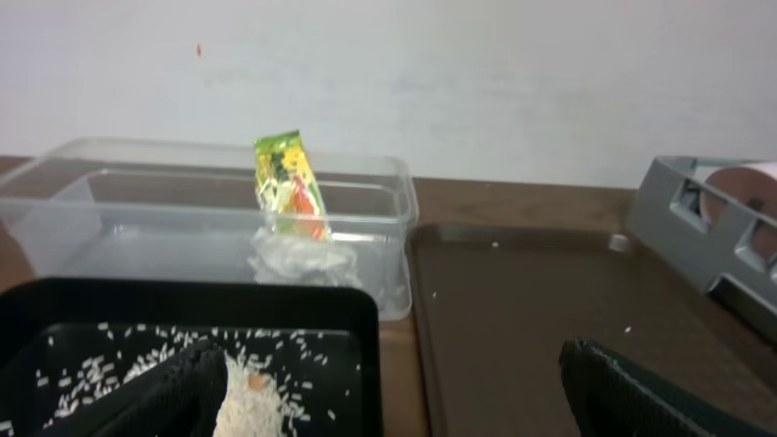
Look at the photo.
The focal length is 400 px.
1. How far left or right of the fingertips is the snack wrapper?
Left by 3.8 inches
2. Which side would I find the black tray at (55, 308) on relative to my fingers, left or right?
Left
3. Is the black tray at (55, 308) beyond where the jaws end up after a 10 inches advance along their pointing direction?
Nope
